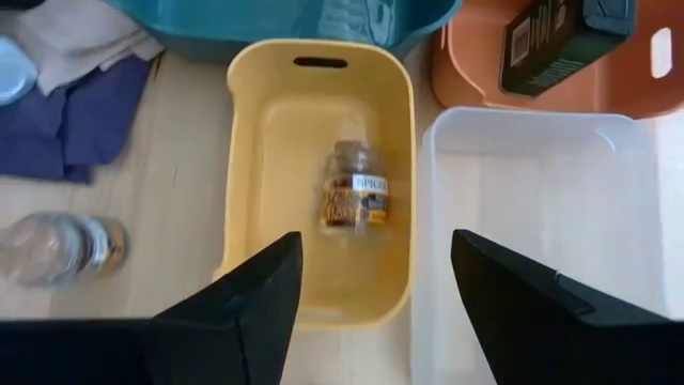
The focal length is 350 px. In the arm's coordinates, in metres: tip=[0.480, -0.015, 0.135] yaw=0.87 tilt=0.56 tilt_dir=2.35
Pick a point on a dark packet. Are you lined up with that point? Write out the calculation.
Dark packet: at (550, 32)
Where the gripper would land: (345, 259)
Gap right in the image ≈ 0.122 m
Gap up in the image ≈ 0.134 m
Image right, in the arm's axes = (cos(yaw), sin(yaw)) = (cos(0.87), sin(0.87)) = (0.645, 0.764)
Image up, in the arm's axes = (-sin(yaw), cos(yaw)) = (-0.764, 0.645)
Move = gap right × image right + gap up × image up = 0.122 × (0.645, 0.764) + 0.134 × (-0.764, 0.645) = (-0.024, 0.180) m
New position = tip + move = (0.480, -0.015) + (-0.024, 0.180) = (0.456, 0.165) m
Distance to move = √((-0.024)² + 0.180²) = 0.182 m
Lined up (within 0.02 m)? 0.182 ≥ 0.02, so no
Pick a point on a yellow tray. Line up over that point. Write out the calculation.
Yellow tray: at (246, 214)
Where the gripper would land: (345, 259)
Gap right in the image ≈ -0.065 m
Gap up in the image ≈ 0.028 m
Image right, in the arm's axes = (cos(yaw), sin(yaw)) = (cos(0.87), sin(0.87)) = (0.645, 0.764)
Image up, in the arm's axes = (-sin(yaw), cos(yaw)) = (-0.764, 0.645)
Move = gap right × image right + gap up × image up = -0.065 × (0.645, 0.764) + 0.028 × (-0.764, 0.645) = (-0.063, -0.032) m
New position = tip + move = (0.480, -0.015) + (-0.063, -0.032) = (0.417, -0.047) m
Distance to move = √((-0.063)² + (-0.032)²) = 0.071 m
Already lined up (within 0.02 m)? 0.071 ≥ 0.02, so no
